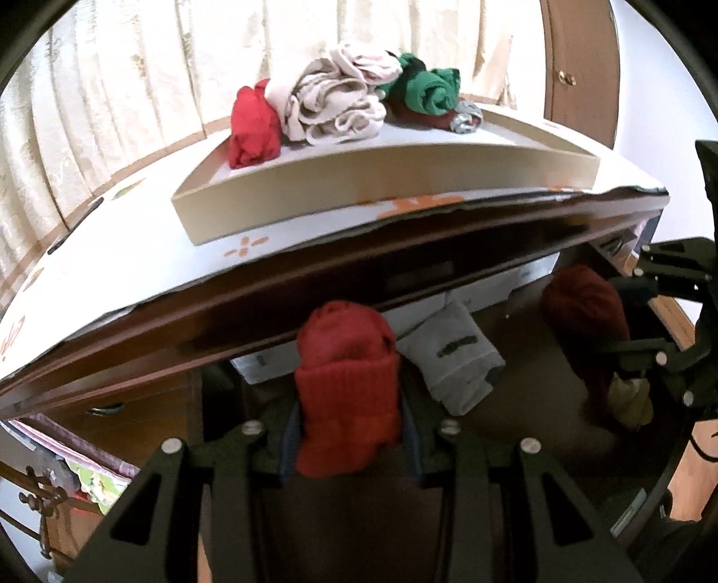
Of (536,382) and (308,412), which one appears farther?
(536,382)

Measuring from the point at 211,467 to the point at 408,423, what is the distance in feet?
0.21

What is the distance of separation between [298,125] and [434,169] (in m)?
0.15

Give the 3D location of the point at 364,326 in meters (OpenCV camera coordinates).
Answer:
(0.005, 0.008, 0.106)

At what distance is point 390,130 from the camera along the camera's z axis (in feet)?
0.85

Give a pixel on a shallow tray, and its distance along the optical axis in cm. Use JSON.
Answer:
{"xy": [359, 189], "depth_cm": 12.8}

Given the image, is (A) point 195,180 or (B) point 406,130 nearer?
(A) point 195,180

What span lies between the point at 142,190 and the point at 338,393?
15.12 inches

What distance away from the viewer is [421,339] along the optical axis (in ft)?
0.77

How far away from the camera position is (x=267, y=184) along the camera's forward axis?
116 millimetres

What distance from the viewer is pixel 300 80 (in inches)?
7.22

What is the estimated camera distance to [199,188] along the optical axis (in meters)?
0.11

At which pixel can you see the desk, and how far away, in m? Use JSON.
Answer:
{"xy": [135, 269], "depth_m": 0.122}

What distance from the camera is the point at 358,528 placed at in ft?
0.49

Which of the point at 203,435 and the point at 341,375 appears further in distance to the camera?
the point at 203,435

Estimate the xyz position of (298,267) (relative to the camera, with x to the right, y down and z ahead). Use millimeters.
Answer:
(-22, -17, 114)

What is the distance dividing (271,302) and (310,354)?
0.119 ft

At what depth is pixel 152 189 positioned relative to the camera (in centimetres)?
25.3

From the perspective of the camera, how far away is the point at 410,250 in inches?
4.90
